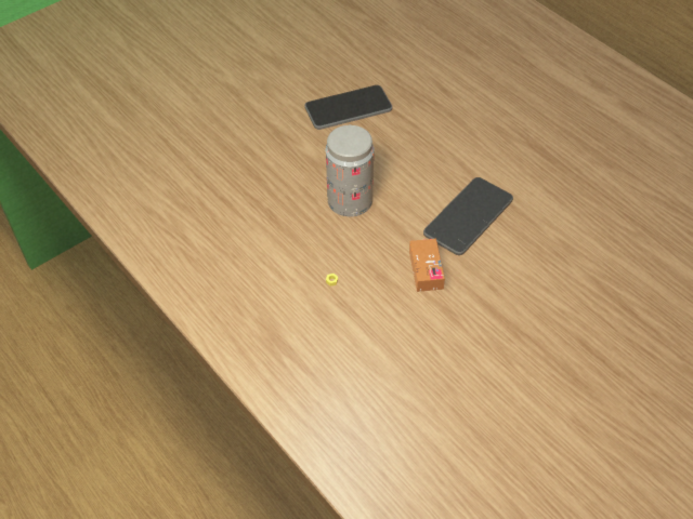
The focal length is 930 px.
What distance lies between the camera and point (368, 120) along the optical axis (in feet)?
5.259

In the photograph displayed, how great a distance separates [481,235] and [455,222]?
45mm

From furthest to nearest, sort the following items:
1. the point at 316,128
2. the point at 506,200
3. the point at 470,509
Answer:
1. the point at 316,128
2. the point at 506,200
3. the point at 470,509

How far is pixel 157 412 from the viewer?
1.988 meters

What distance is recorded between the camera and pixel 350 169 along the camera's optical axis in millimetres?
1374

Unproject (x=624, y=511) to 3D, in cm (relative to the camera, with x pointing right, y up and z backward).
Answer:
(34.8, -31.6, -115.8)

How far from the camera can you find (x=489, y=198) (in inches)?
58.14

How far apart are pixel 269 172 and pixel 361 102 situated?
0.223m

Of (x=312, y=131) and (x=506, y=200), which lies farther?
(x=312, y=131)

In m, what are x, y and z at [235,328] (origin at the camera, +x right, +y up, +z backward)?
(-0.160, -0.099, -1.335)

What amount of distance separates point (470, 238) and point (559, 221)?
150 millimetres

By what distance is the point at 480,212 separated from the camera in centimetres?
145.8

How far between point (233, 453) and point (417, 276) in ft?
2.506

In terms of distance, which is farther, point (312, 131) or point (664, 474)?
point (312, 131)

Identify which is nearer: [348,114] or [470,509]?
[470,509]

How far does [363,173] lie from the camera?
4.559ft

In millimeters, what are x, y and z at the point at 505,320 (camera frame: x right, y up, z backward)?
(230, -89, -1340)

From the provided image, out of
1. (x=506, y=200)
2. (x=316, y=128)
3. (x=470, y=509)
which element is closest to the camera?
(x=470, y=509)

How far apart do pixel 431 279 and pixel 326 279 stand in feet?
0.512

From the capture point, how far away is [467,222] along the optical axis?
1.446 meters

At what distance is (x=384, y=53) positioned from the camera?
5.625 feet

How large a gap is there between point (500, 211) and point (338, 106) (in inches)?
14.00

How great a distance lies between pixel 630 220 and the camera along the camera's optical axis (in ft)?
4.780
